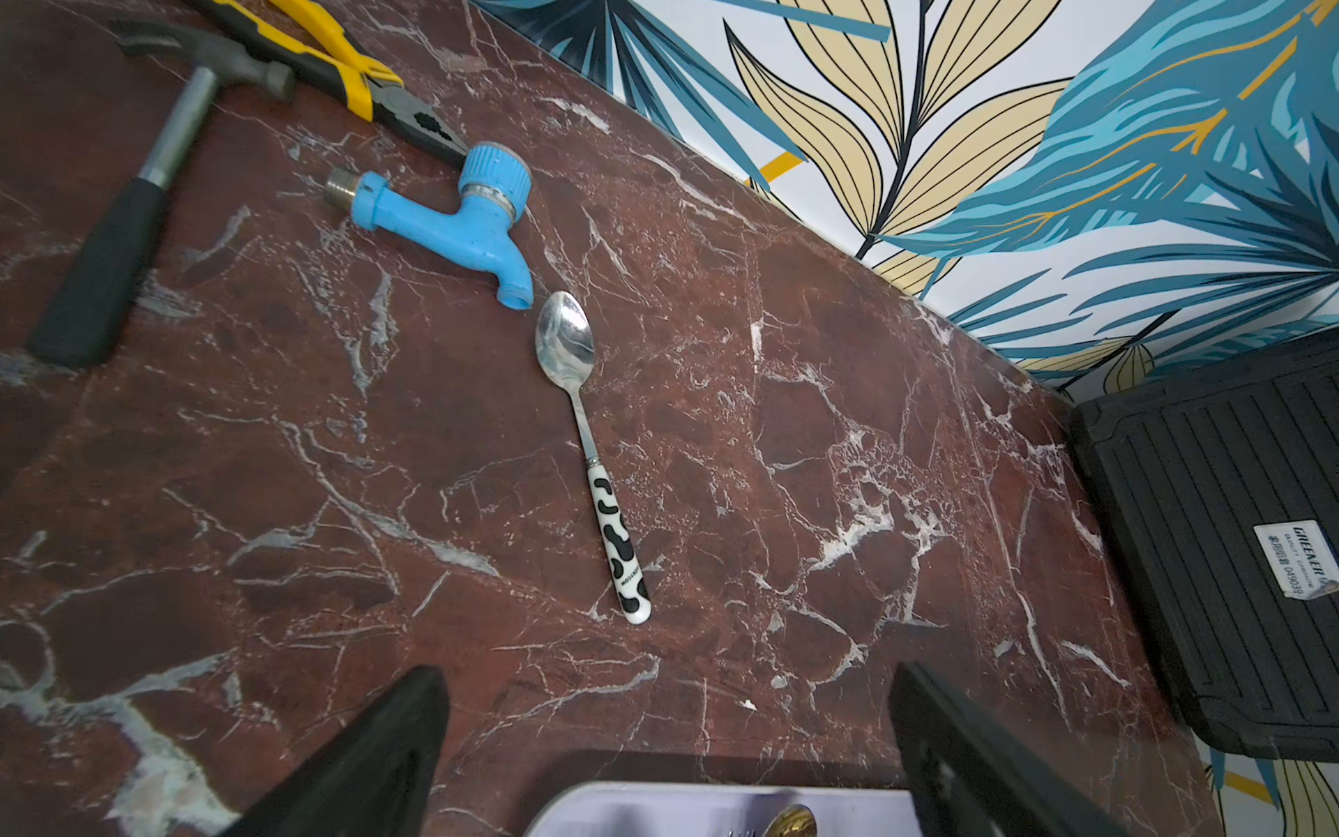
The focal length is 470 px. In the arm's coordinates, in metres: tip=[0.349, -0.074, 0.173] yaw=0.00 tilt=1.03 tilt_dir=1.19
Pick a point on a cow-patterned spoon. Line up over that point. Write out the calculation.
Cow-patterned spoon: at (581, 405)
Spot straight below the gripper: (488, 668)
Gap right in the image ≈ 0.031 m
Gap up in the image ≈ 0.132 m
Image right, in the arm's axes = (cos(yaw), sin(yaw)) = (cos(0.00), sin(0.00)) = (1.000, 0.000)
Image up, in the arm's axes = (-sin(yaw), cos(yaw)) = (0.000, 1.000)
Move = gap right × image right + gap up × image up = 0.031 × (1.000, 0.000) + 0.132 × (0.000, 1.000) = (0.031, 0.132) m
Target = tip + move = (0.349, -0.074) + (0.031, 0.132) = (0.380, 0.058) m
Distance to move = √(0.031² + 0.132²) = 0.136 m
Lined up before moving (within 0.02 m)? 0.136 ≥ 0.02, so no
